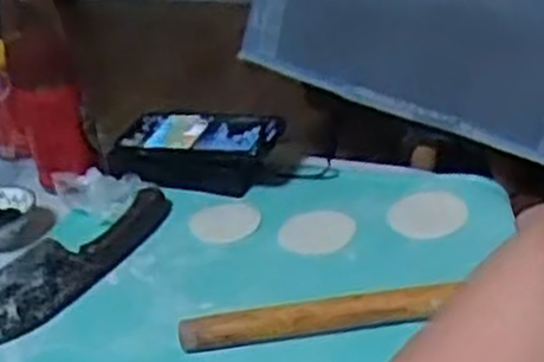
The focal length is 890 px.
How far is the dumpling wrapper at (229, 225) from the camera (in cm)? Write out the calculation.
Opposite edges: (189, 229), (261, 215)
True size: about 7.0 cm
Size in pixels = sqrt((261 - 189)^2 + (229 - 215)^2) = 73 px
Distance = focal length * true size / size in pixels = 890 * 7.0 / 73 = 85.3 cm
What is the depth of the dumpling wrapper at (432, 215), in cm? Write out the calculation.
Opposite edges: (386, 219), (468, 211)
True size: about 7.7 cm
Size in pixels = sqrt((468 - 386)^2 + (219 - 211)^2) = 82 px
Distance = focal length * true size / size in pixels = 890 * 7.7 / 82 = 83.6 cm
